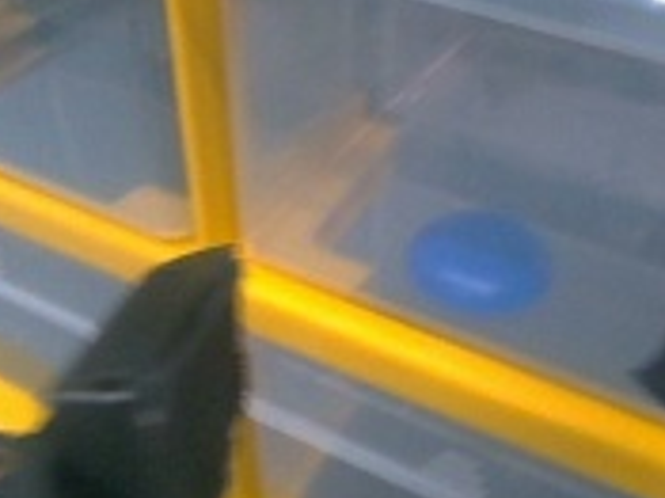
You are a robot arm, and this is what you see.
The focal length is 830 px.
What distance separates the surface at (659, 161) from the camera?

Along the camera's viewing axis, the surface at (659, 161) is 0.109 m out.

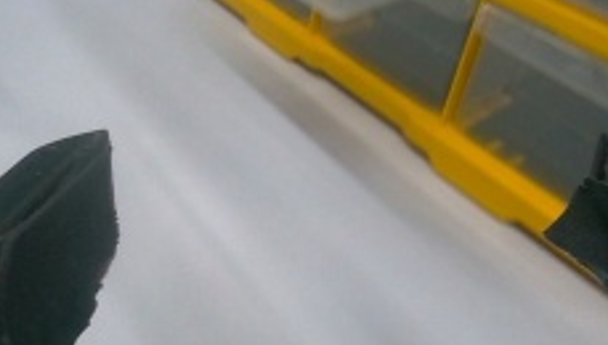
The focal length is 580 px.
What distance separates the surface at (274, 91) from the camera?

Along the camera's viewing axis, the surface at (274, 91) is 0.389 m out.

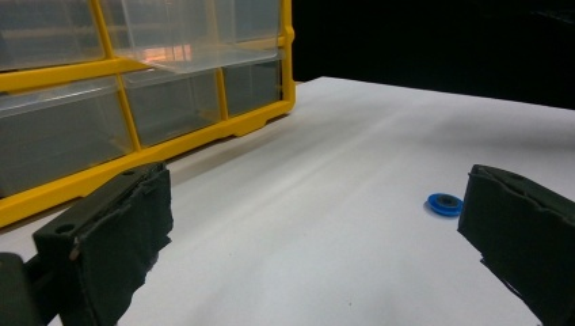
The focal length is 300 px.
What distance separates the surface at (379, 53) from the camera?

Along the camera's viewing axis, the surface at (379, 53) is 0.663 m out.

